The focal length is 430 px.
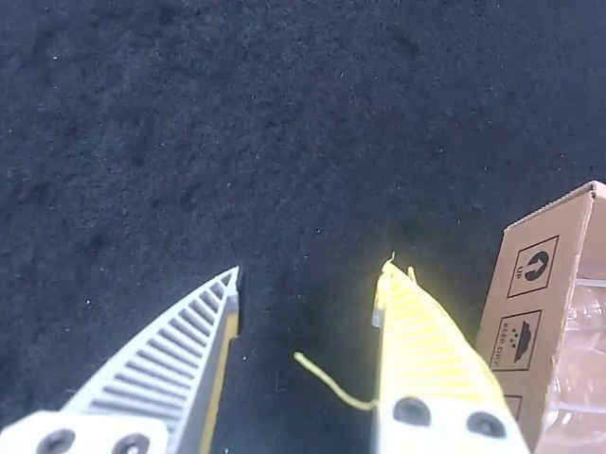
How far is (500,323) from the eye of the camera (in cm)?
16.4

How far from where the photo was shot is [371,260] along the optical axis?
18.2 cm

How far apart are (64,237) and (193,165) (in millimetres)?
57

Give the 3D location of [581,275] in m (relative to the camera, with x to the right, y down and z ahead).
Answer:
(0.127, 0.024, 0.189)

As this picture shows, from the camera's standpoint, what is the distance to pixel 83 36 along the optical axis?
7.76 inches

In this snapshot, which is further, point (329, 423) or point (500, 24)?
point (500, 24)

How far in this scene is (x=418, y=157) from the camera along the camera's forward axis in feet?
0.666

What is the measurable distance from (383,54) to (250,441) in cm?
18.7

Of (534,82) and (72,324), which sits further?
(534,82)

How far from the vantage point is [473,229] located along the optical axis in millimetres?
195

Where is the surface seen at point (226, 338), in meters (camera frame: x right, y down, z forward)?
(-0.017, 0.030, 0.112)

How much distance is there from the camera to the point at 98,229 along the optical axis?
169 mm

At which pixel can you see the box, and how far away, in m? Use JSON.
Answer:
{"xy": [560, 274], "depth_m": 0.145}

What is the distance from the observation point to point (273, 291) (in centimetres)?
17.2

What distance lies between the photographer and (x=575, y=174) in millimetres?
215

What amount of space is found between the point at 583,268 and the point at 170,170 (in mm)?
182

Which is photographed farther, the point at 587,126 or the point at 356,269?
the point at 587,126

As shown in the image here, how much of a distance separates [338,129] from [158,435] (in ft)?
0.519
